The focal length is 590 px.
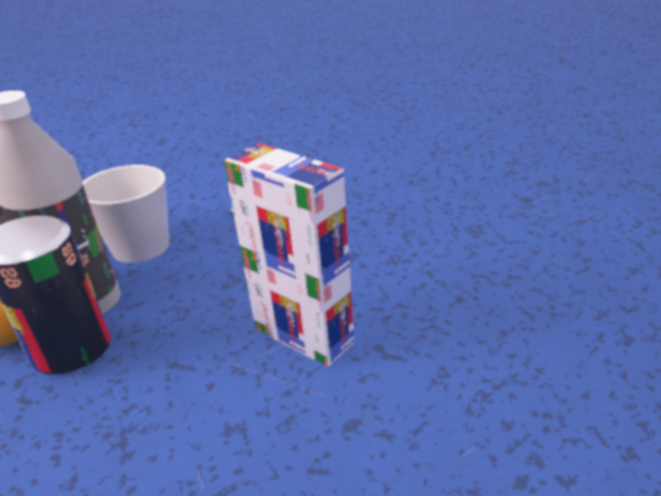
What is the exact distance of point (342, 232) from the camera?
0.456 metres

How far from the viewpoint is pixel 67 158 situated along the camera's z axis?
527mm

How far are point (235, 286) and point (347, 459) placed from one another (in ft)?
0.799

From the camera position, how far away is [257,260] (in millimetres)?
491

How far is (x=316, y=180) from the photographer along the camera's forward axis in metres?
0.417

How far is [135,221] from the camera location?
24.54 inches

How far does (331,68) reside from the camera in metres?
1.208

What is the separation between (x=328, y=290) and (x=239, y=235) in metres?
0.088

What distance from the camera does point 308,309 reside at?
478mm

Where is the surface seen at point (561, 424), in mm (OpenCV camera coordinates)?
(173, 132, 428)

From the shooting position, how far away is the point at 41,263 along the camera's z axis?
0.458 m

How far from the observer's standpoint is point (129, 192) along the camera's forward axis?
2.245ft

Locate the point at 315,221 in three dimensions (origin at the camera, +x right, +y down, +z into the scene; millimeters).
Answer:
(-10, -19, 424)

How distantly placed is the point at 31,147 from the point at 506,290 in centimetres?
43.5

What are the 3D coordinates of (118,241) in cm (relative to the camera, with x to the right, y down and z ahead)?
(-22.0, -0.6, 63.8)
